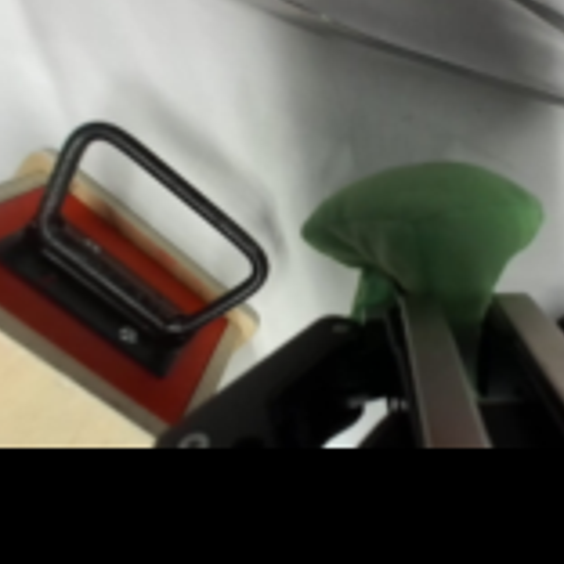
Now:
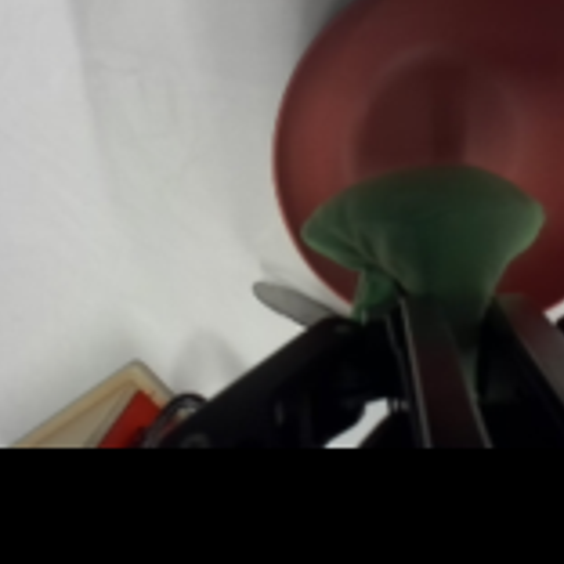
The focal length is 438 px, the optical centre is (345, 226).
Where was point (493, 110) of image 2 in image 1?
out of view
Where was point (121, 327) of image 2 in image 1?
[13, 98]
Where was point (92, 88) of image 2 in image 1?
out of view
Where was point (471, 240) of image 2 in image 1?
moved
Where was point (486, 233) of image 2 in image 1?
moved
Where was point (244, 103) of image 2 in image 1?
out of view
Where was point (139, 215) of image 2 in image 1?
out of view
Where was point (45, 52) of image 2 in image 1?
out of view
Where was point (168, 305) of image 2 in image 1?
[66, 47]
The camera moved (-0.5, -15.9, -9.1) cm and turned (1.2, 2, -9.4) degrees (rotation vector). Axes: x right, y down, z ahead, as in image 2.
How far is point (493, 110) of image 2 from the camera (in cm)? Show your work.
In image 1: out of view, so can't triangulate
Depth by eye ≈ 24.5 cm
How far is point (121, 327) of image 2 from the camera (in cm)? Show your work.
In image 1: (13, 98)
Lens distortion: small
Without the rotation = (13, 98) rotated by (-1.2, -2, 9.4) degrees = (16, 50)
Disparity in y = 50 - 327 = -277 px
Pixels from centre = 50 - 226 = -176 px
Depth = (focal length × move down - pixels from centre × move ahead) / disparity = (438 × (-15.9) - (-176) × (-9.1)) / (-277) = (-6964.2 - 1601.6) / (-277) = -8565.8 / (-277) = 30.9 cm
